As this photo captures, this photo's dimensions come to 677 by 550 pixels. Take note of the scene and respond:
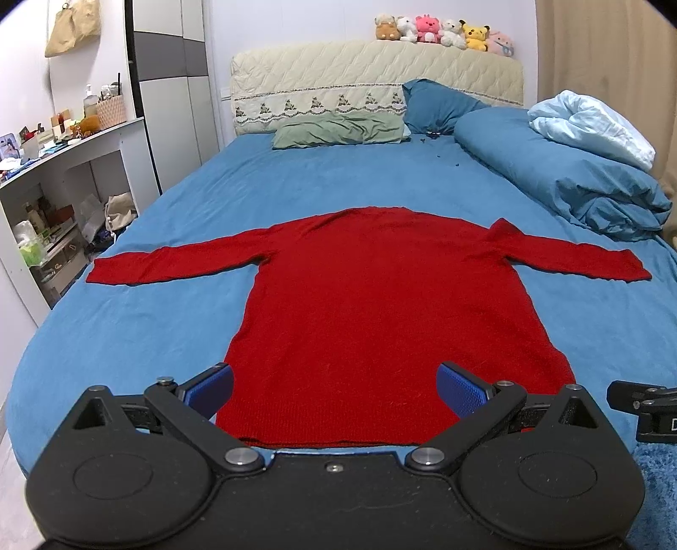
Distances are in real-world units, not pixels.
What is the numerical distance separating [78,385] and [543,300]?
72.2 centimetres

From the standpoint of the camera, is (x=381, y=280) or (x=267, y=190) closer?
(x=381, y=280)

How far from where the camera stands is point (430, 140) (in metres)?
1.324

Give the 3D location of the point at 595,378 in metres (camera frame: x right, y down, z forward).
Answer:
(0.327, 0.105, 0.287)

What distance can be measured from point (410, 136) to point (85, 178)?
1.520 meters

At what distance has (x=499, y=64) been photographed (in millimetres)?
1297

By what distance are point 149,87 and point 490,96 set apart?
69.87 inches

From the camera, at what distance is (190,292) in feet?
1.604

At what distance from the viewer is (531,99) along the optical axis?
4.387 feet

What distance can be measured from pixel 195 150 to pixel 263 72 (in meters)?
0.587

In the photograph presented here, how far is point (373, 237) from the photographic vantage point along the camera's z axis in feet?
1.953

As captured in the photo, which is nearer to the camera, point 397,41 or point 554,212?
point 554,212

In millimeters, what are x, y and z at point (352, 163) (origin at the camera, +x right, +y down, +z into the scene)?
(51, -463, 1036)

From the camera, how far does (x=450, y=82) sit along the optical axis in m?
1.398

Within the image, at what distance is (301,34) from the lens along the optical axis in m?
1.358

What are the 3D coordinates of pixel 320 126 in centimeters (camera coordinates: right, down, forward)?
(-8.0, -76.9, 128.5)

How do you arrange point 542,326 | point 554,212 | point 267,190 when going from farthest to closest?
point 267,190 → point 554,212 → point 542,326

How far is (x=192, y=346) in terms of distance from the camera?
15.49 inches

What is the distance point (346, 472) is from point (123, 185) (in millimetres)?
1323

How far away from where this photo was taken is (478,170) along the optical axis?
37.03 inches

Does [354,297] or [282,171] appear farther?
[282,171]

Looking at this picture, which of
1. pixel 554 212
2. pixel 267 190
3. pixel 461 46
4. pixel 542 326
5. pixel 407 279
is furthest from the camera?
pixel 461 46

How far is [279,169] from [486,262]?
0.794m
